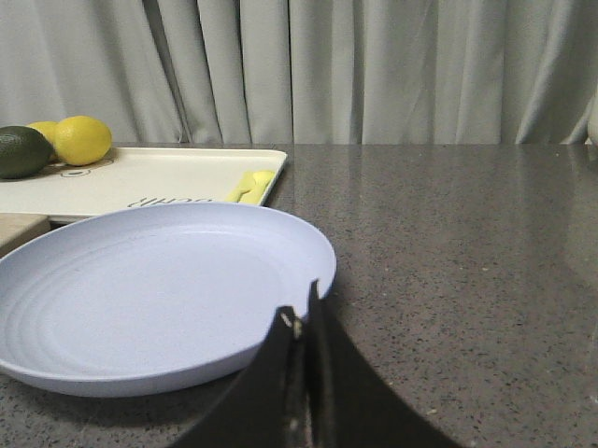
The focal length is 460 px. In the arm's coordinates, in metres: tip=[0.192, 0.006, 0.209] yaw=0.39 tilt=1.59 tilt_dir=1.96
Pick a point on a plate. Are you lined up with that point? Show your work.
Plate: pixel (141, 290)
Going straight down, the gripper lands: below the image
Offset right in the image ~ -0.118 m
Offset up in the image ~ 0.189 m
Image right, in the arm's axes = (cos(yaw), sin(yaw)) = (cos(0.39), sin(0.39)) = (0.925, 0.380)
Image up, in the arm's axes = (-sin(yaw), cos(yaw)) = (-0.380, 0.925)
Move = offset right * image right + offset up * image up = -0.118 * (0.925, 0.380) + 0.189 * (-0.380, 0.925) = (-0.181, 0.130) m
Target = tip + move = (0.192, 0.006) + (-0.181, 0.130) = (0.011, 0.136) m
Distance to move = sqrt((-0.181)**2 + 0.130**2) = 0.223 m
Lined up (within 0.02 m)? 0.223 >= 0.02, so no
